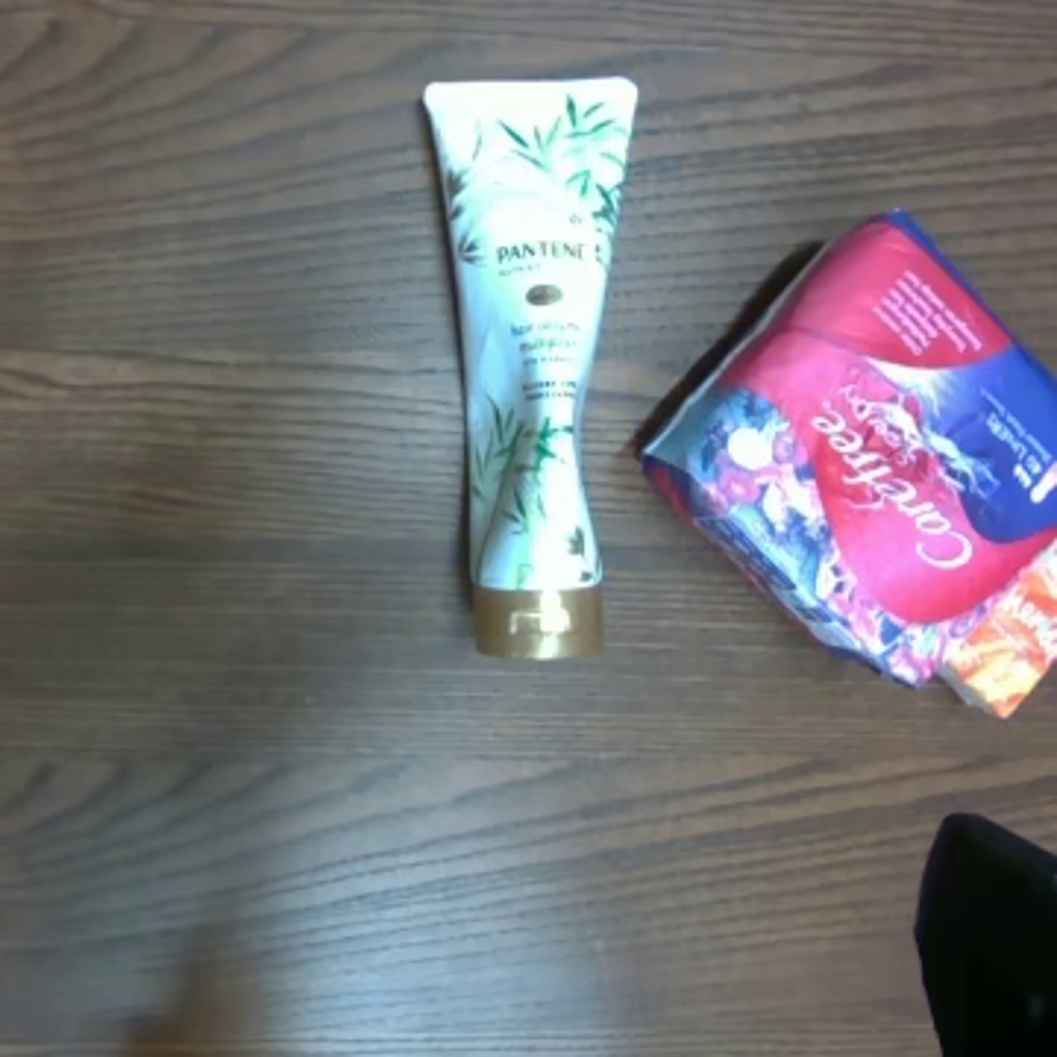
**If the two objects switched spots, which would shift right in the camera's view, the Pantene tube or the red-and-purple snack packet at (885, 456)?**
The Pantene tube

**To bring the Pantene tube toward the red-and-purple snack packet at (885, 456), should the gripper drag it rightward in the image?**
Yes

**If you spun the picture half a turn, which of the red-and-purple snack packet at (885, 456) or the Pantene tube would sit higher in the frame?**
The red-and-purple snack packet

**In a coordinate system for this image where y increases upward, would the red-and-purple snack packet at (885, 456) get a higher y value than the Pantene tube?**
No

